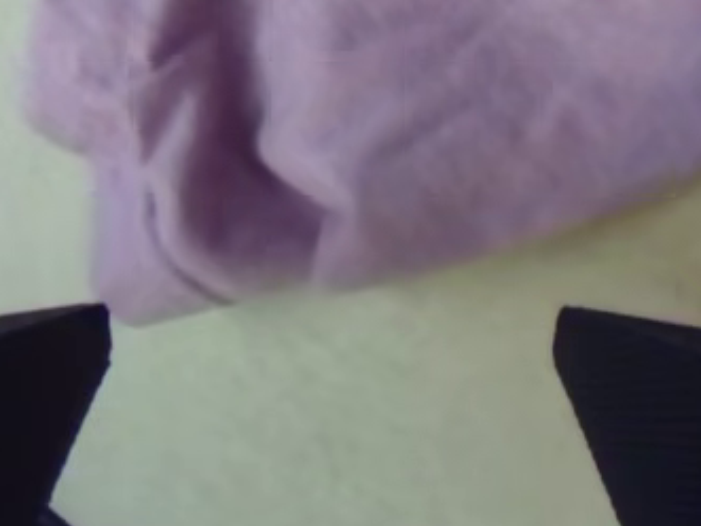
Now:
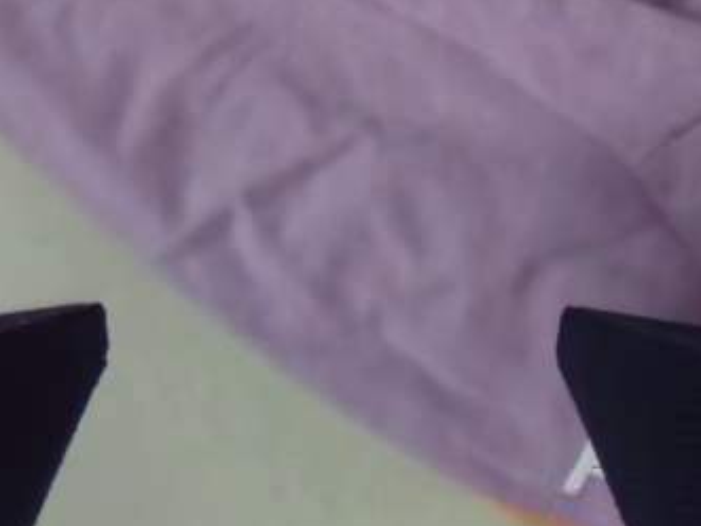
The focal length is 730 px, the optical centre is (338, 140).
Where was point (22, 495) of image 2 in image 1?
on the gripper
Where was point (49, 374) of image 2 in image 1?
on the gripper
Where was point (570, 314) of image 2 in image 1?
on the gripper
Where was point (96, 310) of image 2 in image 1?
on the gripper
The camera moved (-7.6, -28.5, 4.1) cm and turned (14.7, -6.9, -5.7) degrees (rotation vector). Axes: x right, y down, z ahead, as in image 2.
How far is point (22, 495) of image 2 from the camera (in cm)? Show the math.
In image 1: it moves with the camera, so can't triangulate
Depth by eye ≈ 7.7 cm
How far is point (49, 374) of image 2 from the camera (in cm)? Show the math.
In image 1: it moves with the camera, so can't triangulate
Depth by eye ≈ 8.6 cm
